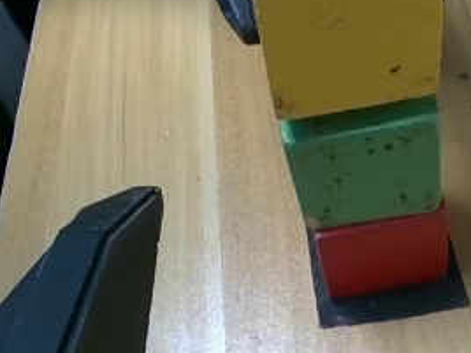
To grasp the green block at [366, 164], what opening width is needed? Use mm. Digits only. 39
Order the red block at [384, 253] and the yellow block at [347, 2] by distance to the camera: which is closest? yellow block
